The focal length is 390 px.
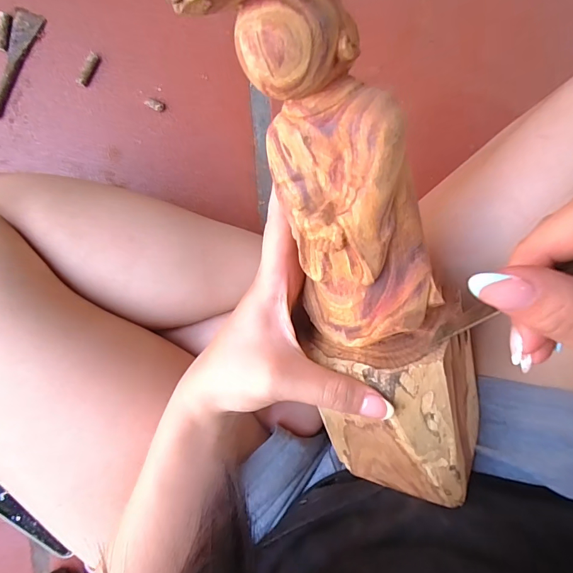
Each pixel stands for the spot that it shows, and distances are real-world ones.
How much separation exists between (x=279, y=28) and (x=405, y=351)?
155 mm

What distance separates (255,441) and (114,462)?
0.09m

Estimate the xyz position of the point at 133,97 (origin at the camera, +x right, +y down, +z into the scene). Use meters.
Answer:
(-0.145, -0.180, 0.375)

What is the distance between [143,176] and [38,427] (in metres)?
0.24

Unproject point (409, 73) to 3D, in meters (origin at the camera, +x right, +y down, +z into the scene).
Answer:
(0.120, -0.208, 0.385)

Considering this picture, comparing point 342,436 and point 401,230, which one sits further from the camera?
point 342,436

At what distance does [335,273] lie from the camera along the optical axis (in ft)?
0.66

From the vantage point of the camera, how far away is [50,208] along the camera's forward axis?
0.884 feet

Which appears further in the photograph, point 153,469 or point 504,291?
point 153,469

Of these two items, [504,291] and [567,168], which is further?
[567,168]

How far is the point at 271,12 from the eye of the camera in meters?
0.14

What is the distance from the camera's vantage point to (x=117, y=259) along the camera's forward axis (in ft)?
0.89

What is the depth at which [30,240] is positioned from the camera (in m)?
0.27

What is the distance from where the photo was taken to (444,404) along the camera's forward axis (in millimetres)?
205

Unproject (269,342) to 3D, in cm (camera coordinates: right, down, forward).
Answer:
(-0.9, 3.0, 20.9)

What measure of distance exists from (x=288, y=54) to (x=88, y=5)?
34.8 cm

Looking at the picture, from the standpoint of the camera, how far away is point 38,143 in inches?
14.72

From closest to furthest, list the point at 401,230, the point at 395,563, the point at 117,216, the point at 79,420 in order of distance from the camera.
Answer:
1. the point at 401,230
2. the point at 395,563
3. the point at 79,420
4. the point at 117,216

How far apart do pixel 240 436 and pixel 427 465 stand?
0.12 meters

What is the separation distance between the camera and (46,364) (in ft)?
0.79

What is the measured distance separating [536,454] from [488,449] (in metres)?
0.03

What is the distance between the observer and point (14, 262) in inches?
10.04

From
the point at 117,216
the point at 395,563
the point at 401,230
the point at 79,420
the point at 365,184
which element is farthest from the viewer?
the point at 117,216
